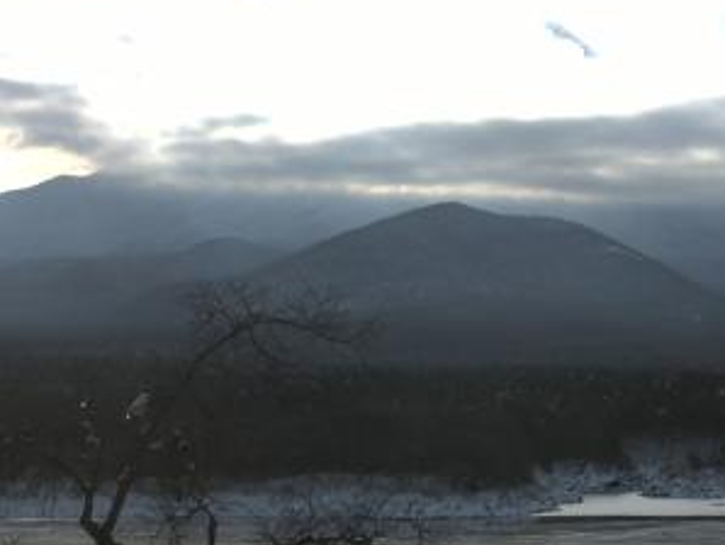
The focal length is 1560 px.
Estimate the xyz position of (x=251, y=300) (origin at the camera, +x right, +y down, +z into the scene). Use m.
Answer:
(-0.47, 0.12, 6.78)

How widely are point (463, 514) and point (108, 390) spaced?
58.2 metres

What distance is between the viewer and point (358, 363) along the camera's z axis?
728cm

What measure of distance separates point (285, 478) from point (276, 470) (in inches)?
25.2

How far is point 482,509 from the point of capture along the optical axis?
227ft

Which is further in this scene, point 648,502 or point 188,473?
point 648,502

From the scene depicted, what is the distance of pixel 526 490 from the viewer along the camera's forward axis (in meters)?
73.4

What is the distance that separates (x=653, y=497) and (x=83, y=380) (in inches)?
2669

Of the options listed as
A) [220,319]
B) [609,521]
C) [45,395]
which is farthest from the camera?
[609,521]

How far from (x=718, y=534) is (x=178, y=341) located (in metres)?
53.2

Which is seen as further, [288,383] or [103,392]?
[103,392]

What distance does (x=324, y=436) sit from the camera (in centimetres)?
7126

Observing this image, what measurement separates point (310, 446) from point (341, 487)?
2455mm

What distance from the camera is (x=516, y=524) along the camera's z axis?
6445cm

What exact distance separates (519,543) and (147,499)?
52.6 ft

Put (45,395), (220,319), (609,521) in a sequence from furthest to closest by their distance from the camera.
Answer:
(609,521)
(45,395)
(220,319)

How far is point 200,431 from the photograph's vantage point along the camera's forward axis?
7.35 meters

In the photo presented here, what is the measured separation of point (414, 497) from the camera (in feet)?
227

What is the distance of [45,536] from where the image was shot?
54210mm

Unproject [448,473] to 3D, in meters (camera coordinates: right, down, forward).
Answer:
(4.07, 9.48, 73.49)

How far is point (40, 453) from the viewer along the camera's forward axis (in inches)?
284

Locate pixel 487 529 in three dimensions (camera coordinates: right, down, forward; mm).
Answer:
(5010, 10304, 62262)
